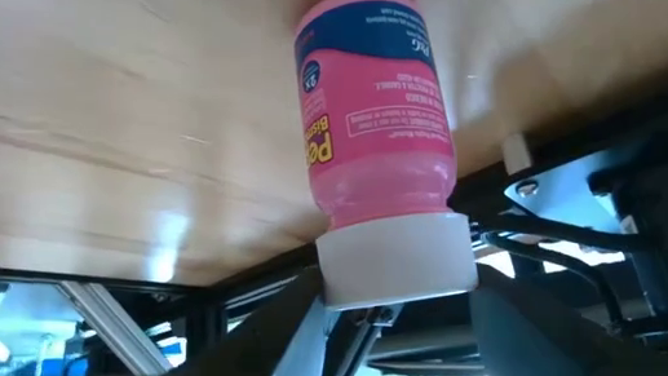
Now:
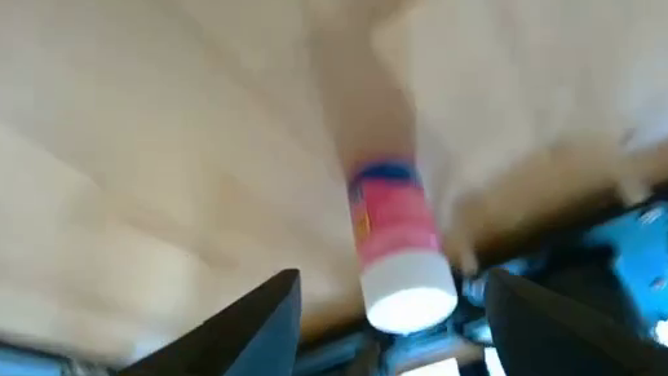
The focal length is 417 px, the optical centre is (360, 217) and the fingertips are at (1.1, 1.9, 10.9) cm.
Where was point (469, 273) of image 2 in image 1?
[517, 171]
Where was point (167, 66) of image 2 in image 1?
out of view
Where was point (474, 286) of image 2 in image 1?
[523, 187]
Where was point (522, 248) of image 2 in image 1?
[601, 134]
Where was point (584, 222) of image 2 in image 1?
out of view
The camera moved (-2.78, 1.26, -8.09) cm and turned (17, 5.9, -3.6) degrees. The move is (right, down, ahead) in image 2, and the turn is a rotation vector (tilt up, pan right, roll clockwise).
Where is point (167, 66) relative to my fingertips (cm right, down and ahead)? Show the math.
Same point in image 1: out of view, so can't triangulate
Estimated depth ≈ 15.0 cm
Right of the camera = (x − centre x) × depth / focal length = (167 − 360) × 15.0 / 417 = -6.9 cm
Down from the camera = (y − centre y) × depth / focal length = (66 − 217) × 15.0 / 417 = -5.4 cm
From the fingertips = (right, down, depth) − fingertips = (-6.9, -5.4, 15.0) − (1.1, 1.9, 10.9) = (-8.0, -7.3, 4.1) cm
Is that point where the fingertips would close? no
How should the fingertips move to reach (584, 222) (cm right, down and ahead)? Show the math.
Same point in image 1: out of view, so can't triangulate
Estimated depth ≈ 25.2 cm
Right of the camera ≈ 13.7 cm
Down from the camera ≈ 0.3 cm
From the fingertips = (right, down, depth) − fingertips = (13.7, 0.3, 25.2) − (1.1, 1.9, 10.9) = (12.6, -1.6, 14.3) cm
Is that point where the fingertips would close? no
